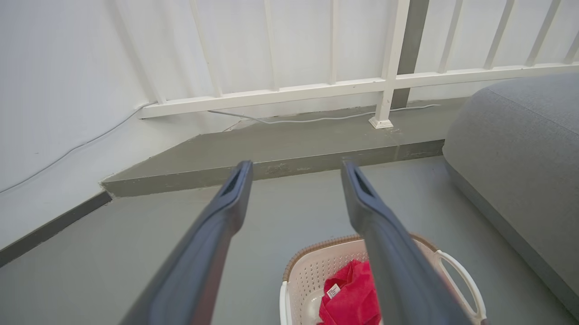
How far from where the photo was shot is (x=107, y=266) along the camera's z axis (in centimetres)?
55.8

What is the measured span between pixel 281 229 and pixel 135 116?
0.605 metres

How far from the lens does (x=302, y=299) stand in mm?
440

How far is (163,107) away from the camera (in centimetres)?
73.1

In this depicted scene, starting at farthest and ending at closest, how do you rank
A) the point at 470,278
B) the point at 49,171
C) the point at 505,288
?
the point at 49,171, the point at 505,288, the point at 470,278

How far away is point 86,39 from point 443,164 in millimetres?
1160

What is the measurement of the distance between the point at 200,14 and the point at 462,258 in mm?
947

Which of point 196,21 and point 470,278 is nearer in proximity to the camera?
point 470,278

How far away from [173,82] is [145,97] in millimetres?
107

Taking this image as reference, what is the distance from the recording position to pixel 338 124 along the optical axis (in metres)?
0.908

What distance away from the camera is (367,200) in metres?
0.079

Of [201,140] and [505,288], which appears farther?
[201,140]

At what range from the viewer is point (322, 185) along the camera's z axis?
0.740 metres

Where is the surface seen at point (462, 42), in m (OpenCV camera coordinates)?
(0.767, -0.495, 0.936)

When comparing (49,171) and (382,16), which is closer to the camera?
(49,171)

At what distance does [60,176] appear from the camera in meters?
0.623

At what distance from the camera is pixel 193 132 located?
92.1 centimetres

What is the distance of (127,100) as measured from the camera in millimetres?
691

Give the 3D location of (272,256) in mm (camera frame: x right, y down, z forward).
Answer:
(-39, 259, 554)

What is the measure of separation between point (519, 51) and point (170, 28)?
1.433 metres

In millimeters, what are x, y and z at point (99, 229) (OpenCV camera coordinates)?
(-587, 233, 660)

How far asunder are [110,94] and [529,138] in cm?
104.7

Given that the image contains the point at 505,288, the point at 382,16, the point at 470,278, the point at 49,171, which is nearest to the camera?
the point at 470,278
